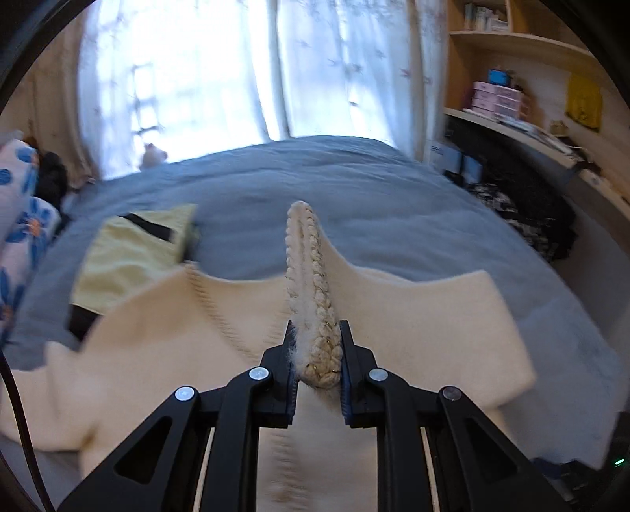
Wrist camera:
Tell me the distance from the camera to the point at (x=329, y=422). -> 21.5 cm from the camera.
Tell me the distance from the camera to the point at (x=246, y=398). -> 6.4 cm from the camera.
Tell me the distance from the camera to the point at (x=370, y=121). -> 111.1 cm from the camera.
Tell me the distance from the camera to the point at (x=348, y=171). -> 71.7 cm from the camera.
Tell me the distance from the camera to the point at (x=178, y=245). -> 38.3 cm from the camera.
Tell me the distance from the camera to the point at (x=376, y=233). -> 48.5 cm from the camera.
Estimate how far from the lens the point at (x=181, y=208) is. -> Around 45.2 cm.
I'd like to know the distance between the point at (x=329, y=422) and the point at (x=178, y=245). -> Just about 36.6 cm.
